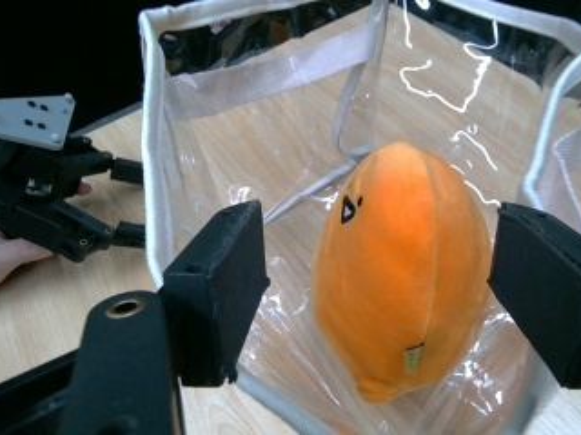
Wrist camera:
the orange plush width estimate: 4.2 inches
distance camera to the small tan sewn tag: 7.8 inches
